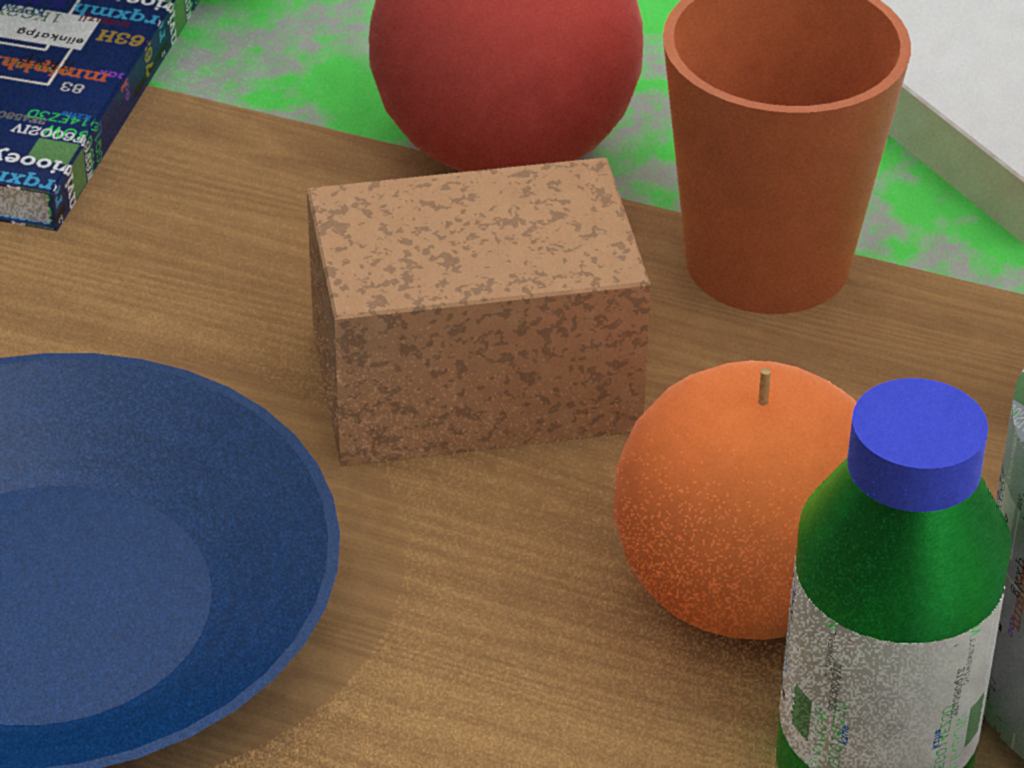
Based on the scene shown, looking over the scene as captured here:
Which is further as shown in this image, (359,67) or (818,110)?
(359,67)

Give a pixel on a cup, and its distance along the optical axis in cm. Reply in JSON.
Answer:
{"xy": [779, 162], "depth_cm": 79.9}

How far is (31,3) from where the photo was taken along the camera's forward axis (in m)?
0.937

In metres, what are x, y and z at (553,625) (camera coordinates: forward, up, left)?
(0.750, -0.062, -0.011)

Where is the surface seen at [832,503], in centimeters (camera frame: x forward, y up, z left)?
(65.5, -2.7, -7.2)

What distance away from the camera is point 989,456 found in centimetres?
80.0

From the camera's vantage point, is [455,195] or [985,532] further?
[455,195]

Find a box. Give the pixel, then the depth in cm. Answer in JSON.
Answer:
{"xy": [477, 310], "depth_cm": 76.6}

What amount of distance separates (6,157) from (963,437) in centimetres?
35.3

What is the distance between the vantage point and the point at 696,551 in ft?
2.324

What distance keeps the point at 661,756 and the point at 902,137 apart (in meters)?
0.269

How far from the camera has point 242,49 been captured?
0.947 m

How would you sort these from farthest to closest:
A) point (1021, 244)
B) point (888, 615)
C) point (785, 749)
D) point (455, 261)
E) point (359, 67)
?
point (359, 67)
point (1021, 244)
point (455, 261)
point (785, 749)
point (888, 615)

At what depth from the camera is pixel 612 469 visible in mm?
794

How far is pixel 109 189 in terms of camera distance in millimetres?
887

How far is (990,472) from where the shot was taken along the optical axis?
79.5 centimetres

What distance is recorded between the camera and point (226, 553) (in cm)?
75.9

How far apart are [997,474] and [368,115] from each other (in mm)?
244

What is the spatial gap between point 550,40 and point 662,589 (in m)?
0.193
